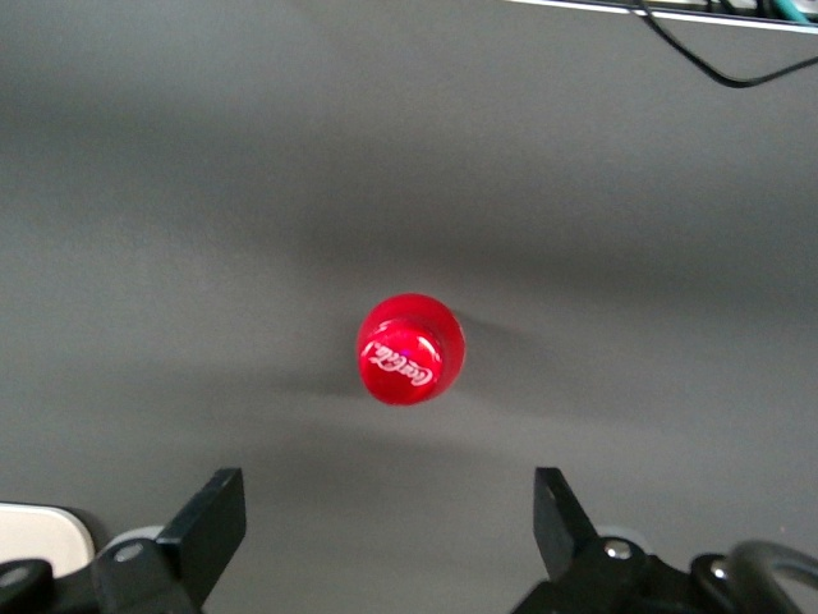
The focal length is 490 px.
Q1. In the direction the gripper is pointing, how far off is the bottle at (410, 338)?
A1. It's 9 mm.

